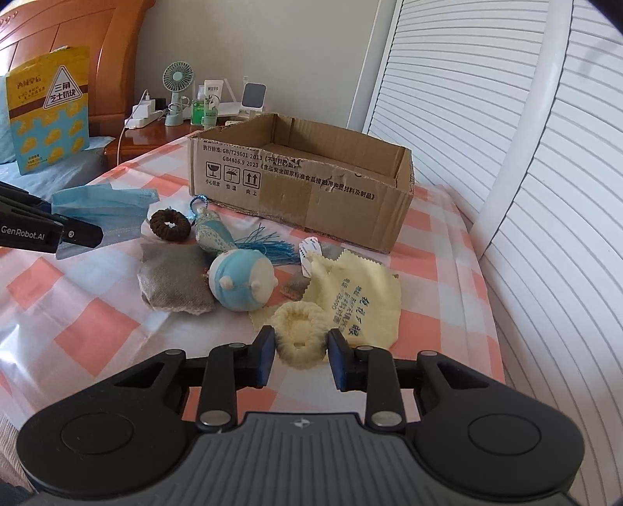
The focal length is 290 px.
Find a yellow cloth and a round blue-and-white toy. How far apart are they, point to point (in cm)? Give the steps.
Yellow cloth: at (358, 290), depth ≈ 24.2 cm
Round blue-and-white toy: at (243, 281), depth ≈ 19.2 cm
Gap across the image ≈ 8.7 cm
Depth gap = 24.2 - 19.2 = 5.0 cm
Straight-line distance = √(gap across the image² + depth gap²) = √(8.7² + 5.0²) = 10.0 cm
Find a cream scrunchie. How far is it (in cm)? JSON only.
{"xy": [301, 325], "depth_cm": 13.5}
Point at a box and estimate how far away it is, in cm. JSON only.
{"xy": [340, 183], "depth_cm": 27.5}
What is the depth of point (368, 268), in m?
0.260
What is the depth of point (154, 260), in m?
0.207
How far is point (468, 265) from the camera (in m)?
0.329
